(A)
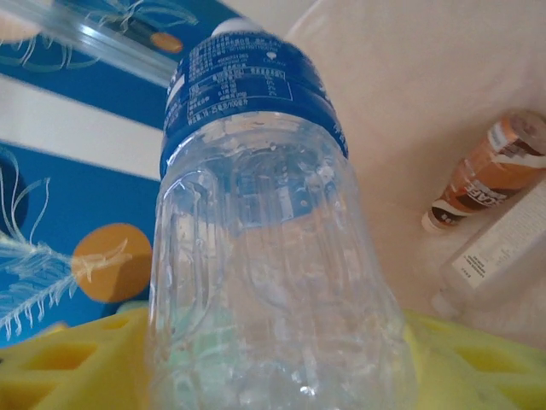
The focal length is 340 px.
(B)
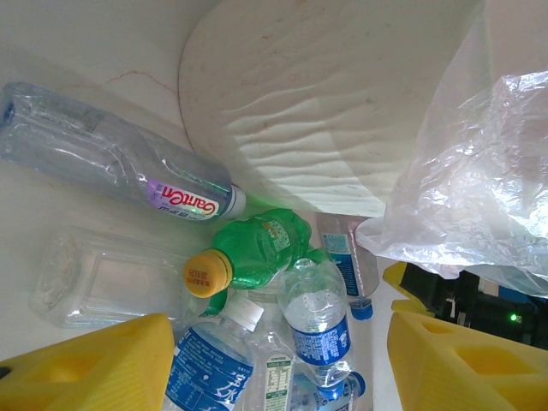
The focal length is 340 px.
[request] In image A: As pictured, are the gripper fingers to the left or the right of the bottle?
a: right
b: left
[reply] b
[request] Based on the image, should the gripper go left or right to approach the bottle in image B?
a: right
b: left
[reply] b
